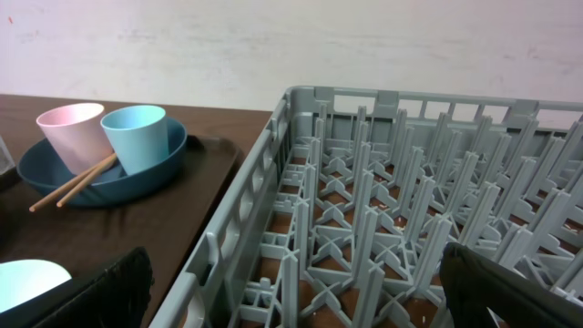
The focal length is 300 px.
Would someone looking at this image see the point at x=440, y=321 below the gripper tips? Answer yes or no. yes
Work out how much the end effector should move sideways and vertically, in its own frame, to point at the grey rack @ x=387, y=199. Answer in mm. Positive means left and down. (-120, 120)
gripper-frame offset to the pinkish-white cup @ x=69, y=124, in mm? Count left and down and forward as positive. (265, 33, 265)
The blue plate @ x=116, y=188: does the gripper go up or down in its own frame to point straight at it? down
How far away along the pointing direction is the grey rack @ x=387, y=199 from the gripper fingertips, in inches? 10
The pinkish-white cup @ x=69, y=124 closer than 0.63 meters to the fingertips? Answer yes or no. yes
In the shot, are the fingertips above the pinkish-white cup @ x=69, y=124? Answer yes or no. no
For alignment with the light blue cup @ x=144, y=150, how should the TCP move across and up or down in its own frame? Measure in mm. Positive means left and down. (180, 66)
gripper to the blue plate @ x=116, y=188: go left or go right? left
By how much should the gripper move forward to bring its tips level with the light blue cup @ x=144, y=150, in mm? 264
